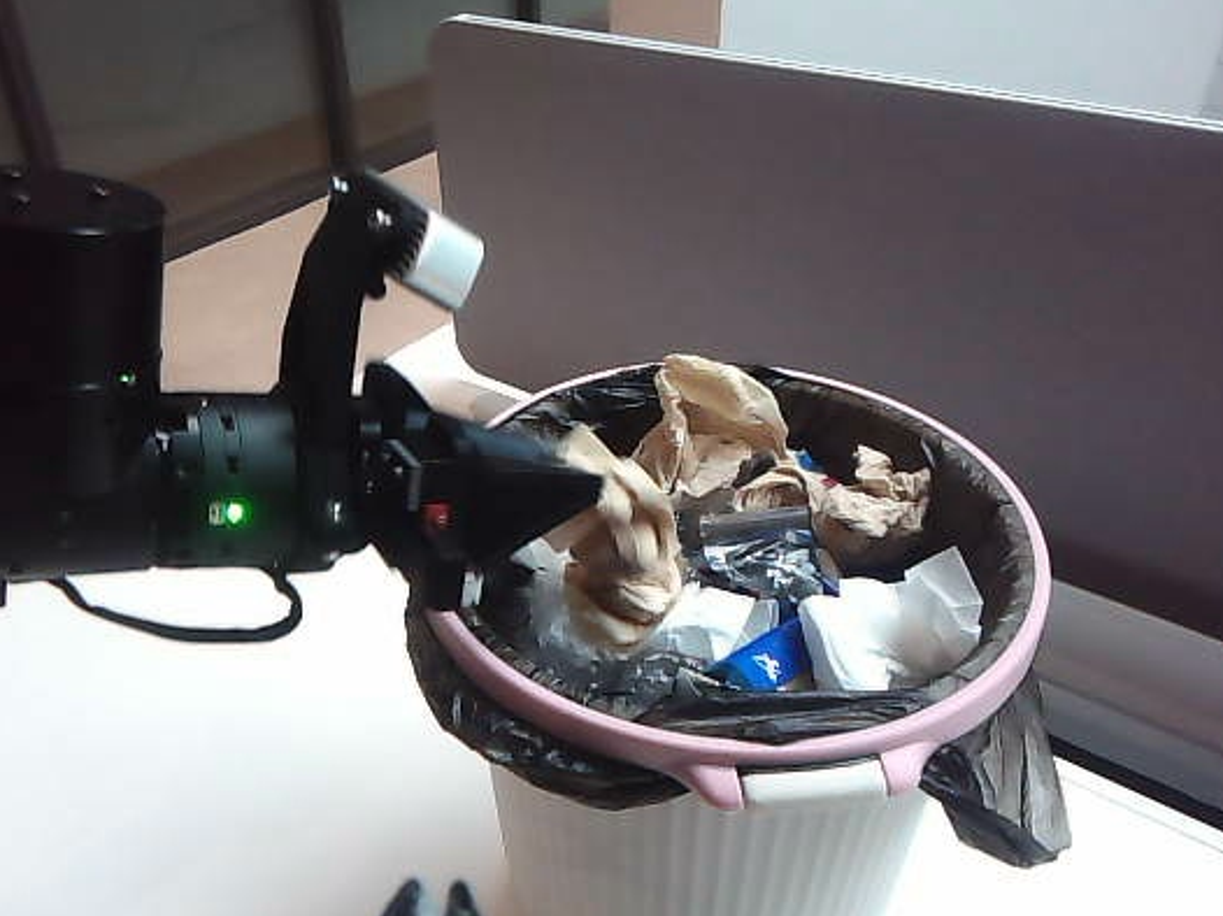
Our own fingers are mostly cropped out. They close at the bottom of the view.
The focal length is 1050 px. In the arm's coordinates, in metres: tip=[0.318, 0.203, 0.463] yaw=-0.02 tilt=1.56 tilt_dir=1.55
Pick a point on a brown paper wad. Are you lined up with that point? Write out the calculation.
Brown paper wad: pixel (619, 545)
Spot straight below the gripper: below the image
Gap right in the image ≈ 0.029 m
Gap up in the image ≈ 0.279 m
Image right, in the arm's axes = (cos(yaw), sin(yaw)) = (cos(-0.02), sin(-0.02)) = (1.000, -0.020)
Image up, in the arm's axes = (-sin(yaw), cos(yaw)) = (0.020, 1.000)
Move = gap right * image right + gap up * image up = 0.029 * (1.000, -0.020) + 0.279 * (0.020, 1.000) = (0.035, 0.278) m
Goal = tip + move = (0.318, 0.203) + (0.035, 0.278) = (0.353, 0.481) m
Length of the move = sqrt(0.035^2 + 0.278^2) = 0.280 m
Lined up (within 0.02 m)? 0.280 >= 0.02, so no
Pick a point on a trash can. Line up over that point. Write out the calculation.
Trash can: pixel (701, 912)
Spot straight below the gripper: below the image
Gap right in the image ≈ 0.054 m
Gap up in the image ≈ 0.202 m
Image right, in the arm's axes = (cos(yaw), sin(yaw)) = (cos(-0.02), sin(-0.02)) = (1.000, -0.020)
Image up, in the arm's axes = (-sin(yaw), cos(yaw)) = (0.020, 1.000)
Move = gap right * image right + gap up * image up = 0.054 * (1.000, -0.020) + 0.202 * (0.020, 1.000) = (0.058, 0.201) m
Goal = tip + move = (0.318, 0.203) + (0.058, 0.201) = (0.376, 0.404) m
Length of the move = sqrt(0.058^2 + 0.201^2) = 0.209 m
Lined up before the move (within 0.02 m)? 0.209 >= 0.02, so no
